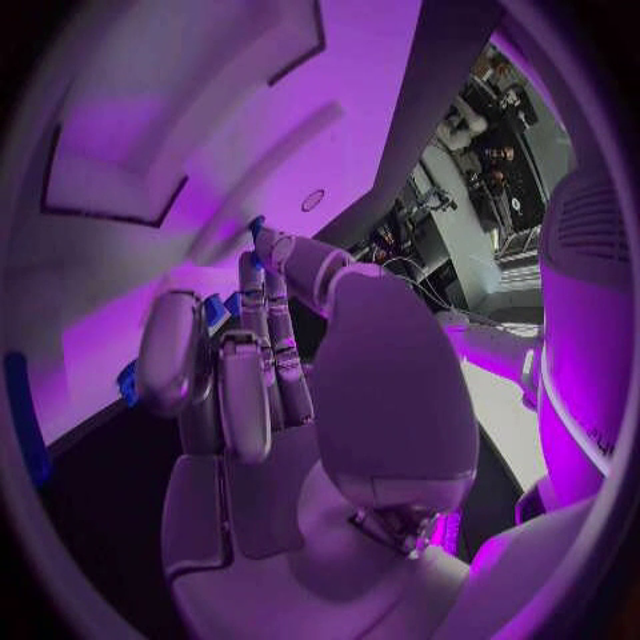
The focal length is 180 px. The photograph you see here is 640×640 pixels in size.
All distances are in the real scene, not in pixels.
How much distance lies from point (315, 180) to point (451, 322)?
480mm

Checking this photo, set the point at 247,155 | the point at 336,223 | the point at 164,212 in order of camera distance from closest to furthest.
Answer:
1. the point at 164,212
2. the point at 247,155
3. the point at 336,223

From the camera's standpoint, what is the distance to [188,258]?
9.2 cm

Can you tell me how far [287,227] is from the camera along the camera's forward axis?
0.15 meters

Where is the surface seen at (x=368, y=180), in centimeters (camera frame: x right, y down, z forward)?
(6.3, -13.4, 18.9)

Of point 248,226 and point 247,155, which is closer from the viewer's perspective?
point 247,155

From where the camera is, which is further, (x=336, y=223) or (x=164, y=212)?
(x=336, y=223)

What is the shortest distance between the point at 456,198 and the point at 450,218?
295 millimetres

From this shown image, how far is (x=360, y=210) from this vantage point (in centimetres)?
28.8

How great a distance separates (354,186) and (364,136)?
2.78 inches

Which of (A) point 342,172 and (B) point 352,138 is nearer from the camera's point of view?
(B) point 352,138

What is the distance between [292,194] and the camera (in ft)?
0.37

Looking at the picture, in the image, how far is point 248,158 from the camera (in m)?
0.07

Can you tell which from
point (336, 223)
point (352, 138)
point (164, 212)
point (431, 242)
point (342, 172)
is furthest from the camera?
point (431, 242)

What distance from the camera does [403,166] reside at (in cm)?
21.4

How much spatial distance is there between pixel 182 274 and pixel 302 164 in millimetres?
94

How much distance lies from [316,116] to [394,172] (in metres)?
0.21

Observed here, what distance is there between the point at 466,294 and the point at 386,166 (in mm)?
3442

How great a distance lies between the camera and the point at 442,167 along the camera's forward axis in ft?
6.66

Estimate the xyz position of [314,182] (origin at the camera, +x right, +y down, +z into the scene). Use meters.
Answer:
(-0.002, -0.080, 0.117)

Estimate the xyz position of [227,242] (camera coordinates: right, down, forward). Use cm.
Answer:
(-6.0, -4.1, 10.8)

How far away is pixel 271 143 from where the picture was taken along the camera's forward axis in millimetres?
66

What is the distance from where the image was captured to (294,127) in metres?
0.07
